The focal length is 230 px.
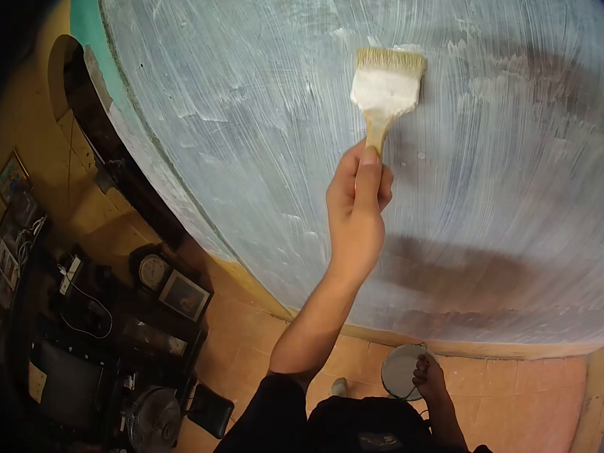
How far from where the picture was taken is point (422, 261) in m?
0.490

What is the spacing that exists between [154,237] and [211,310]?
0.797 metres

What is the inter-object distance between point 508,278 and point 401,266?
0.299m

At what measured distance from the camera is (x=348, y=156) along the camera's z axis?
226mm

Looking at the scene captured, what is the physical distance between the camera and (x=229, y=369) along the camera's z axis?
57.26 inches

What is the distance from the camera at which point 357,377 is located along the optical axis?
4.164ft

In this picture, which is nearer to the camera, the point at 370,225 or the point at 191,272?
the point at 370,225

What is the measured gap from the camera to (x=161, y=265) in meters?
1.580

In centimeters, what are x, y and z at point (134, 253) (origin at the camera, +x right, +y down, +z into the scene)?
(-125.7, 18.5, 139.1)

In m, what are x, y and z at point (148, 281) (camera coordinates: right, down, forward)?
(-1.227, 0.412, 1.502)

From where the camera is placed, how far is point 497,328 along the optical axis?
2.164 feet

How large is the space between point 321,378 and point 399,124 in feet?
4.956

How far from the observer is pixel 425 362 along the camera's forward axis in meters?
0.454

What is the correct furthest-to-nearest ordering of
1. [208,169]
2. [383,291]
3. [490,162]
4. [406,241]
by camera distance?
[383,291] > [208,169] > [406,241] > [490,162]

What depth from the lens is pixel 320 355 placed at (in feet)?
1.000

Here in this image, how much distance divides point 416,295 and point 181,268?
1791 millimetres

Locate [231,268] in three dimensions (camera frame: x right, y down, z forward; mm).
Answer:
(-328, 190, 1025)

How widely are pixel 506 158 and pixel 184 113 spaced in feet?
1.836

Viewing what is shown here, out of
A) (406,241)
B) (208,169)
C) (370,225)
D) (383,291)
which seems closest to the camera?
(370,225)

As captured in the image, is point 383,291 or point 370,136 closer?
point 370,136

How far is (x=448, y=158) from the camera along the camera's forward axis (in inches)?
10.60

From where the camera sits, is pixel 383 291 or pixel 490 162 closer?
pixel 490 162

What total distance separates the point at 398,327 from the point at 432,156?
929 mm
